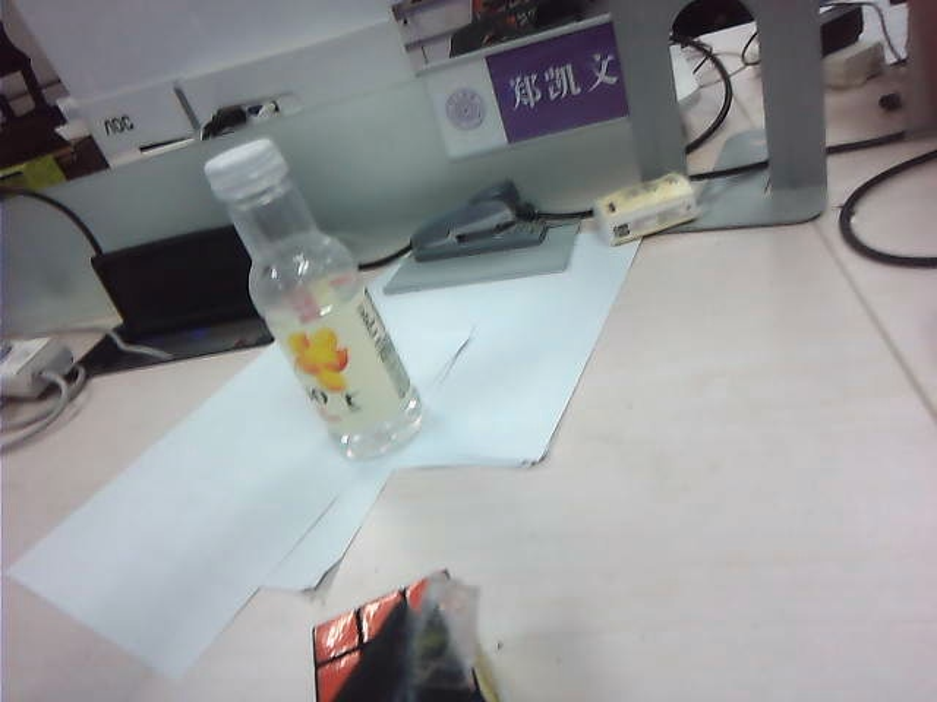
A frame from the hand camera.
**The bottle located at (x=311, y=296) is on the left or the right of the end effector?
1: left 2: right**
1: left

**In the direction the gripper is pointing, how far off is the bottle located at (x=311, y=296)?
1: 26.8 cm 2: 12.8 cm 3: 6.1 cm**
1: 26.8 cm

